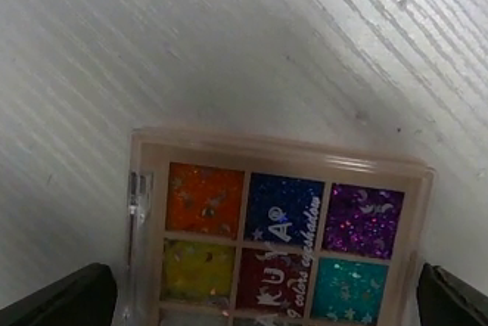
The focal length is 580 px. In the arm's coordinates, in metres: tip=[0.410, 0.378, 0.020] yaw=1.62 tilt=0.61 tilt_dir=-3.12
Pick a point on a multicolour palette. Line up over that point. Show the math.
Multicolour palette: at (272, 272)
Where the gripper would land: (265, 279)
Gap right in the image ≈ 0.002 m
Gap up in the image ≈ 0.002 m
Image right, in the arm's axes = (cos(yaw), sin(yaw)) = (cos(1.62), sin(1.62)) = (-0.049, 0.999)
Image up, in the arm's axes = (-sin(yaw), cos(yaw)) = (-0.999, -0.049)
Move = gap right × image right + gap up × image up = 0.002 × (-0.049, 0.999) + 0.002 × (-0.999, -0.049) = (-0.002, 0.002) m
Target = tip + move = (0.410, 0.378) + (-0.002, 0.002) = (0.408, 0.380) m
Length of the move = √((-0.002)² + 0.002²) = 0.003 m
Already lined up (within 0.02 m)? 0.003 < 0.02, so yes
